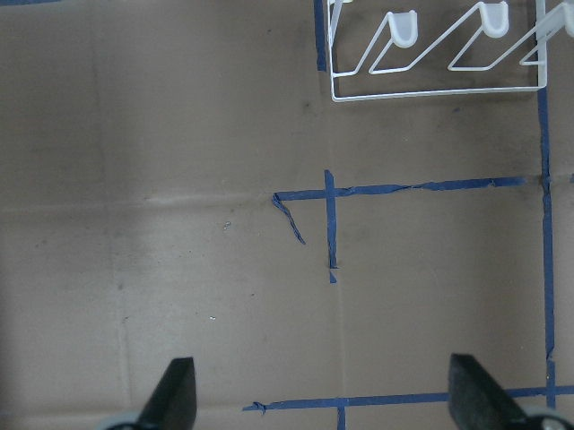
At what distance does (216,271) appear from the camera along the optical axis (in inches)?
18.54

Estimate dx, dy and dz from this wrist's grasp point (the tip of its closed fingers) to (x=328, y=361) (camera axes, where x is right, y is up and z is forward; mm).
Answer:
(31, -110, 313)

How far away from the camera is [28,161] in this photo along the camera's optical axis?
1.539ft

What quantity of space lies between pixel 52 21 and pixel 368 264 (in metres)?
0.446

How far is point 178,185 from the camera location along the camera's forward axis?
18.37 inches

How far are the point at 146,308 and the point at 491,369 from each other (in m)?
0.399

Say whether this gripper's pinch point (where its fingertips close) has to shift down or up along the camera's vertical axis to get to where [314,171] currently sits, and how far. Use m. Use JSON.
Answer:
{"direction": "up", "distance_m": 0.106}

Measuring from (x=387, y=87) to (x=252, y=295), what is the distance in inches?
10.85

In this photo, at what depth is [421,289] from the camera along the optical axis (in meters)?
0.466

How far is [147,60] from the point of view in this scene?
46.0 cm

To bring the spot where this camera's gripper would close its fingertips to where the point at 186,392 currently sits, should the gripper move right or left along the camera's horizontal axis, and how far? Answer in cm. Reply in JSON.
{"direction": "left", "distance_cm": 4.5}

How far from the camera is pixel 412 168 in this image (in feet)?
1.506

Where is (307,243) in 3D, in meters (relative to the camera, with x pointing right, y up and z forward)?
(0.017, -0.035, 0.466)

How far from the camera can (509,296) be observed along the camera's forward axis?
1.522 feet

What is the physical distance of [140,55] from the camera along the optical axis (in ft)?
1.508

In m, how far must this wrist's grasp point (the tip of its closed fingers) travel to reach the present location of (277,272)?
0.311

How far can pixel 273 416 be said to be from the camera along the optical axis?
0.478 meters

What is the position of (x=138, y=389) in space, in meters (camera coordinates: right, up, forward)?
(-0.178, -0.206, 0.481)

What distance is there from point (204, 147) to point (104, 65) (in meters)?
0.143

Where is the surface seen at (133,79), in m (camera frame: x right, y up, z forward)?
(-0.177, 0.148, 0.461)

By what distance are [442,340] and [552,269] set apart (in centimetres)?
14.5

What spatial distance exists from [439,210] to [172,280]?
311 mm
